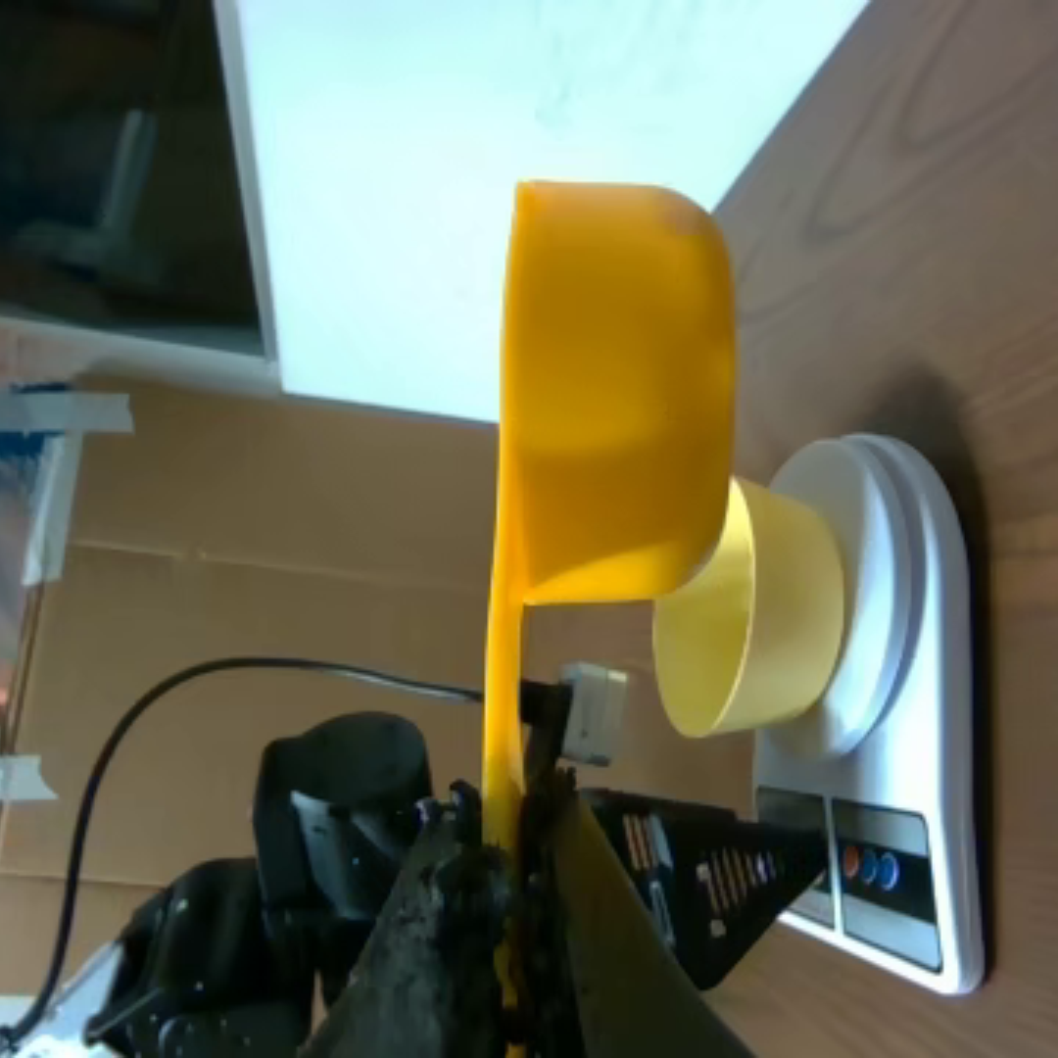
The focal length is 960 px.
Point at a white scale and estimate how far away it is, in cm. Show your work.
Location: (862, 765)
Edge pixels: (850, 436), (872, 962)
Apparent size = √((872 - 850)² + (962 - 436)²) = 526 px
Actual size ≈ 21.3 cm
Distance from the camera = focal length × actual size / apparent size = 960 × 21.3 / 526 = 38.9 cm
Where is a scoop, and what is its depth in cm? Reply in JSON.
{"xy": [577, 357], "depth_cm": 9.4}
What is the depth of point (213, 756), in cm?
112.1
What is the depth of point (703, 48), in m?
0.565
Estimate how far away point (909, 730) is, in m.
0.359
